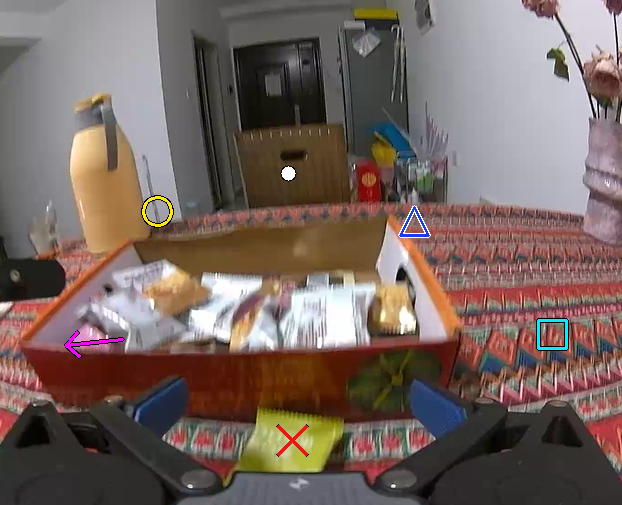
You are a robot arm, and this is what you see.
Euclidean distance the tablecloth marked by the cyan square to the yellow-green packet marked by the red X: 265 mm
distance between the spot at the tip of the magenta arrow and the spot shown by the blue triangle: 541 mm
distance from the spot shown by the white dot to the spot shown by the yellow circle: 2026 mm
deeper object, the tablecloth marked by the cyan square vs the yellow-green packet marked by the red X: the tablecloth
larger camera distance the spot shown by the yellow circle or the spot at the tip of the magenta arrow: the spot shown by the yellow circle
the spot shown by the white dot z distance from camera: 1179 mm
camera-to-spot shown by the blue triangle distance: 581 mm
